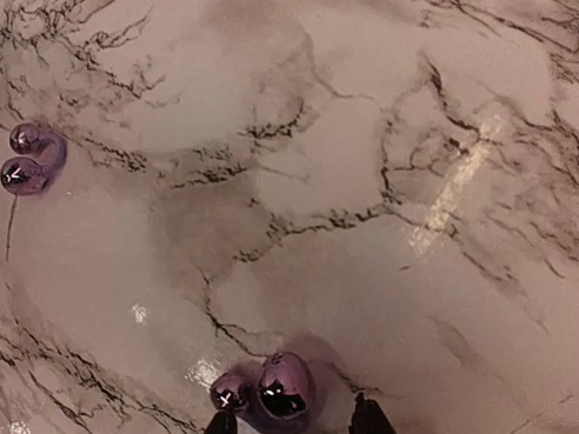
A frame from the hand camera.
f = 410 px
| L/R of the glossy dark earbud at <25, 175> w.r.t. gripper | left |
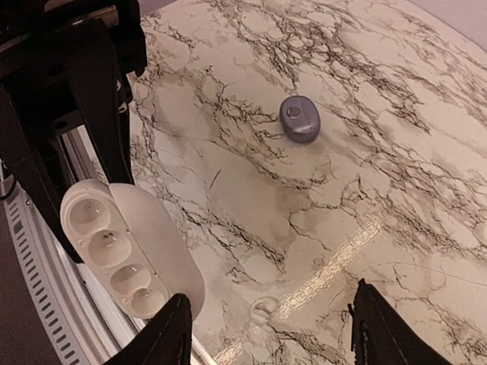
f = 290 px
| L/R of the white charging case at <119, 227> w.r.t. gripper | left |
